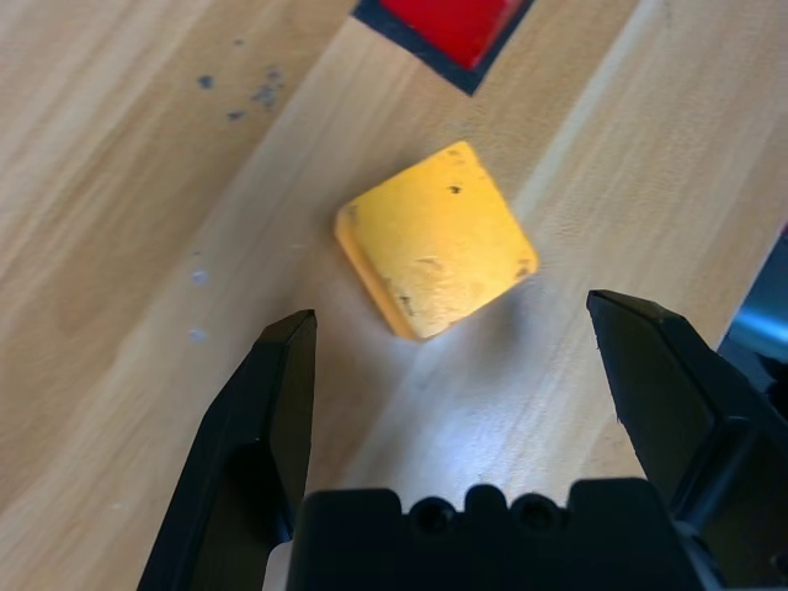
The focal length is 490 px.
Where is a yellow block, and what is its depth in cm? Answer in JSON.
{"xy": [434, 240], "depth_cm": 12.2}
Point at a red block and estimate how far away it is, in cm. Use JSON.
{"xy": [461, 27], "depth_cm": 16.4}
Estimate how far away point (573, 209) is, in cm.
16.9
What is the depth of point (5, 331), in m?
0.14
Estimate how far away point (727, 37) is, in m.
0.18
